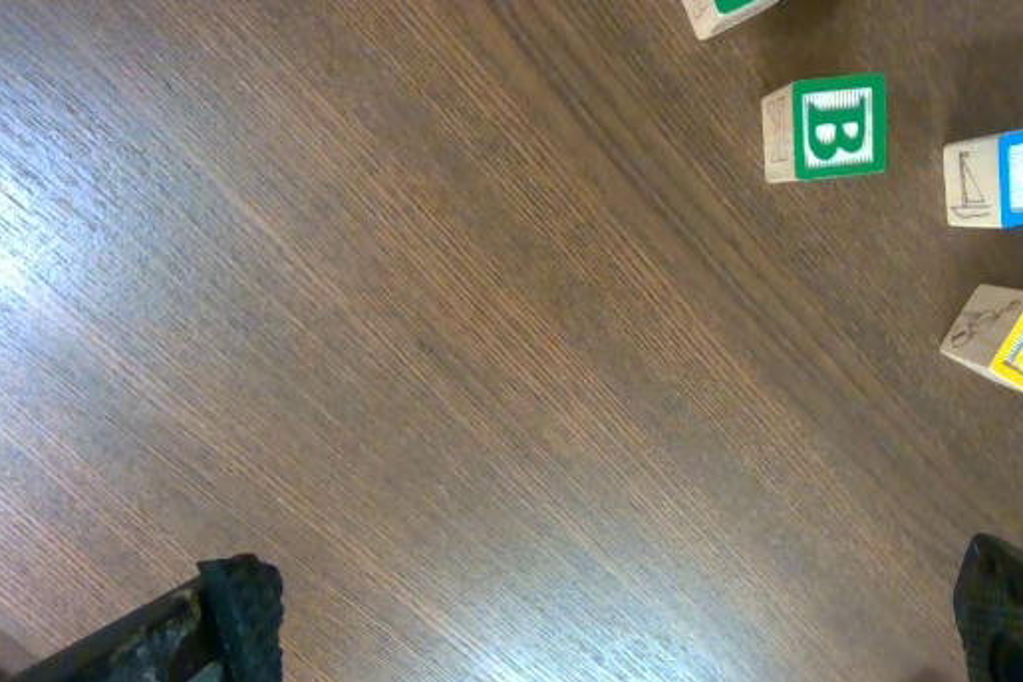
Operator: How wide is the green-edged cube @ (825, 112), for grasping purposes? (Unit: mm)
Robot: 40 mm
Operator: How much distance separates the camera from the green-edged cube @ (825, 112)? (Unit: mm)
Robot: 201 mm
